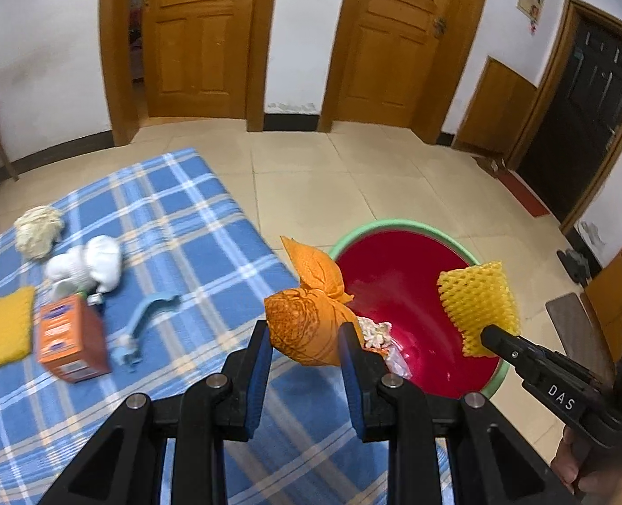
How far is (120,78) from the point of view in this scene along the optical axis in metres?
1.079

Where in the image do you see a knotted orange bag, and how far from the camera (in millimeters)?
(307,321), 116 millimeters

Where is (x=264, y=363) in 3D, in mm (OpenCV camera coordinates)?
(-18, 42, 98)

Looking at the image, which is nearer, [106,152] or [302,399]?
[302,399]

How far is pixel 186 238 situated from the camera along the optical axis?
0.248 m

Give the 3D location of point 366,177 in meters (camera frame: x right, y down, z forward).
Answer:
(0.296, -0.397, 1.401)

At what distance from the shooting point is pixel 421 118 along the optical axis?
6.205 ft

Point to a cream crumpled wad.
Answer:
[39, 231]

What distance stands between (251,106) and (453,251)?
1523 mm

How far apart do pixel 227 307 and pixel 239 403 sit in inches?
5.75

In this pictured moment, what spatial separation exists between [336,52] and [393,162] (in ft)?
2.496

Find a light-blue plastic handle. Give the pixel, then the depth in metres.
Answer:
(146, 316), 0.183 metres

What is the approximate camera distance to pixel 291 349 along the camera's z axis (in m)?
0.115

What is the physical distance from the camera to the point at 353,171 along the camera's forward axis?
55.79 inches

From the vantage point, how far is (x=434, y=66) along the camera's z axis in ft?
5.179

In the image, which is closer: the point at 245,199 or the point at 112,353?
the point at 112,353

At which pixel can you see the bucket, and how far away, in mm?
(401, 227), 340 mm

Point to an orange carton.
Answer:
(73,341)

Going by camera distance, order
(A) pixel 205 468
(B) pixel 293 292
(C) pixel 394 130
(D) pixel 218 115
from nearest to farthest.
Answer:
(A) pixel 205 468
(B) pixel 293 292
(D) pixel 218 115
(C) pixel 394 130

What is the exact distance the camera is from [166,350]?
176 mm

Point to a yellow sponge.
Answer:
(8, 327)

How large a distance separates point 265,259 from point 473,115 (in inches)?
90.40

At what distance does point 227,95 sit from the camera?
1548mm
